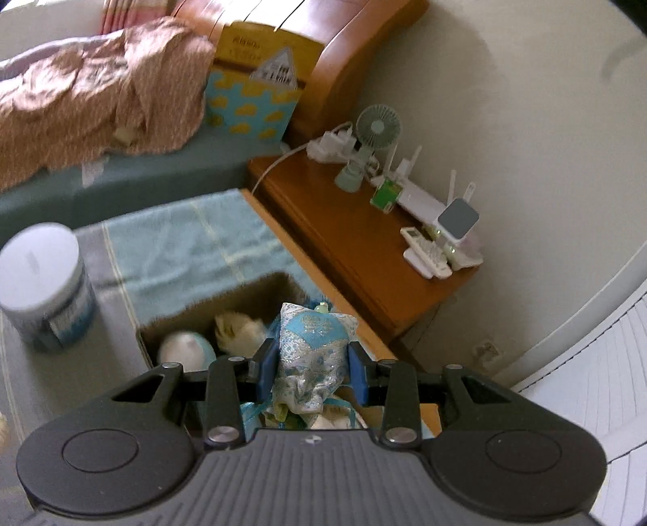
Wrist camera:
### Along the viewing direction, how far away is the blue embroidered sachet at (313, 350)?
123 millimetres

### Along the viewing direction, how far away is the wooden nightstand at (364, 251)?
542 millimetres

### Along the viewing direction, how far away is the point at (411, 103)?
703 millimetres

### Along the viewing direction, how far away is the box at (177, 319)?
202 millimetres

### Along the viewing direction, how far away is the small fan at (372, 141)?
602 millimetres

### Along the viewing direction, how far away is the brown blanket at (93, 93)?
465 millimetres

### what depth is the point at (300, 322) at
131 millimetres

